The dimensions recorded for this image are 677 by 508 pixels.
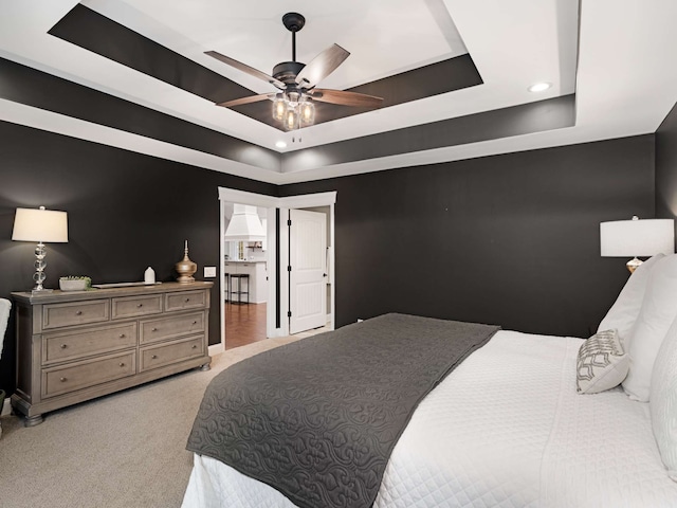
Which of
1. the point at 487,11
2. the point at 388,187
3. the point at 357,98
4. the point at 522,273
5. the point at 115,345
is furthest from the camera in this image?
the point at 388,187

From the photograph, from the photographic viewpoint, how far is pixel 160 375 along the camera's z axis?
3605 millimetres

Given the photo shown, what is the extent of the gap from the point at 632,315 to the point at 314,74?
2.18m

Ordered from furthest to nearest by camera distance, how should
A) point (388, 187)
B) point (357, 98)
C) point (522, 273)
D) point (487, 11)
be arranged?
point (388, 187) > point (522, 273) > point (357, 98) > point (487, 11)

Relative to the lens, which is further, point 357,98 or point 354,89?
point 354,89

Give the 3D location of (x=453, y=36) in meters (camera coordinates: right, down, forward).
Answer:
(0.82, -1.55, 2.73)

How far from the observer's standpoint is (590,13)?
5.65 ft

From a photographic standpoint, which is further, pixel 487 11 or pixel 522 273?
pixel 522 273

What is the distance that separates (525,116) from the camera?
3336 mm

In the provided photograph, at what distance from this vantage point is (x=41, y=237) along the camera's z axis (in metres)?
2.93

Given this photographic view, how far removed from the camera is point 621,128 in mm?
3203

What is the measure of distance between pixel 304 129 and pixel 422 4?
2010mm

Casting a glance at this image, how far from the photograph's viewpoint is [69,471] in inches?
87.4

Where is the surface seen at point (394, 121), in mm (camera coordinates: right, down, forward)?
(547, -1308, 3770)

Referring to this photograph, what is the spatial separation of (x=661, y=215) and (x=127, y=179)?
4823mm

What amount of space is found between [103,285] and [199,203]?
1.44 metres

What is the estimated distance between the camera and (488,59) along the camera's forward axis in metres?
2.55

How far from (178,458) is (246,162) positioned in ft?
10.3

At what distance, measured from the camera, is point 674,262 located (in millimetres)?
1526

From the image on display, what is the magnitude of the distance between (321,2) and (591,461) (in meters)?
2.63

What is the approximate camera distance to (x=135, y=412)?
9.89 feet

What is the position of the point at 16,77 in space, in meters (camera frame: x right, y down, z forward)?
(-2.22, -1.21, 2.63)

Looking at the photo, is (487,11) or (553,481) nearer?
(553,481)
